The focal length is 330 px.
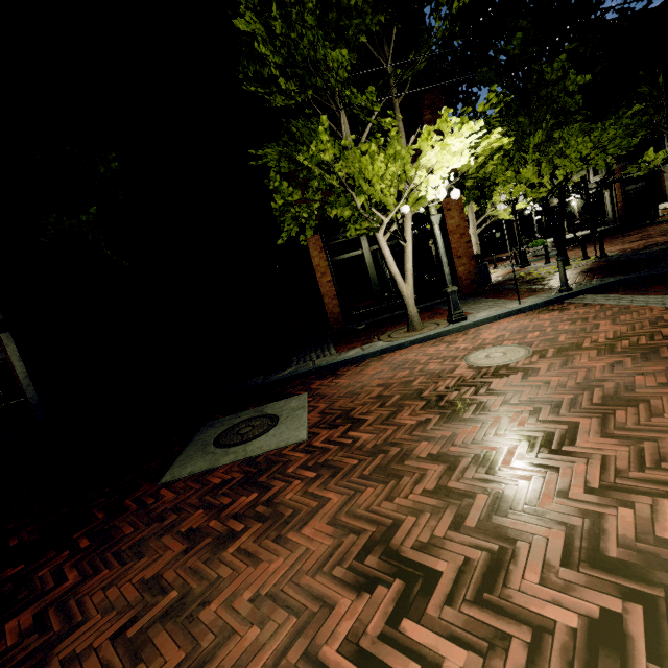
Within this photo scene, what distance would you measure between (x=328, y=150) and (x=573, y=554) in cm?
678

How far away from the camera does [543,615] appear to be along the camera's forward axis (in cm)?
173

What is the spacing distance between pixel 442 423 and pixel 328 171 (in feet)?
22.2

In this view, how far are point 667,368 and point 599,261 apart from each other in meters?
9.83

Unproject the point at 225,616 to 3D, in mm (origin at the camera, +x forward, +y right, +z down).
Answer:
(2225, -720, 1880)

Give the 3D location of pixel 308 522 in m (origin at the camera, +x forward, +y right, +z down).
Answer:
(2.90, -0.22, 1.63)

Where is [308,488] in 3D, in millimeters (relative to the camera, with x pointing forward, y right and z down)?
(3379, -259, 1568)

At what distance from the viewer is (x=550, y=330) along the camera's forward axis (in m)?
6.12

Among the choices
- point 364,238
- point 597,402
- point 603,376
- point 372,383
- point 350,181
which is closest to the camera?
point 597,402

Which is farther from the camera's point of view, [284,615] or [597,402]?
[597,402]

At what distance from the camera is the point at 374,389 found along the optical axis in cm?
564

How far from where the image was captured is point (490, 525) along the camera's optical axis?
2.35 m

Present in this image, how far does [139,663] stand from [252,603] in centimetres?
72

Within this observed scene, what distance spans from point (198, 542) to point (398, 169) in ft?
24.0

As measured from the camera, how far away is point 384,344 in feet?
26.3

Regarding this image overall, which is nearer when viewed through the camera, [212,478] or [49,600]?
[49,600]

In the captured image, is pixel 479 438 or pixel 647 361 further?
pixel 647 361

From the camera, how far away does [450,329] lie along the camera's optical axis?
779cm

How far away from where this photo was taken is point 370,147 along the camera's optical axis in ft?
22.5

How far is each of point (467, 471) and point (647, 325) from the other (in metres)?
4.39

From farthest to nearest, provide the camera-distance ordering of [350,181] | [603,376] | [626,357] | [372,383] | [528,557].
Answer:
1. [350,181]
2. [372,383]
3. [626,357]
4. [603,376]
5. [528,557]

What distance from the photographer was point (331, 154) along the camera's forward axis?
6543 mm

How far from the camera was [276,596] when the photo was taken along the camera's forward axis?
7.45 ft
